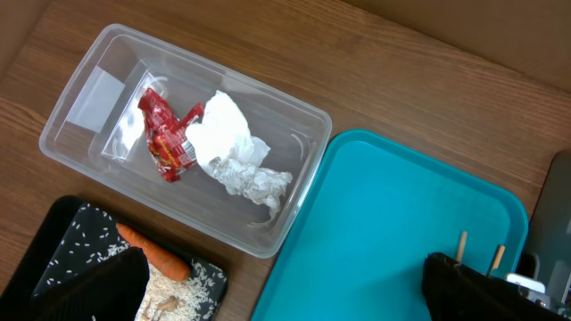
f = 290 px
The estimated depth of the spot at pixel [377, 111] from the camera is 45 centimetres.
The distance from the camera to the spot at pixel [168, 102] is 45 centimetres.
As the crow flies, the spot at pixel [396, 155] to the spot at pixel [222, 227] is 28 centimetres.
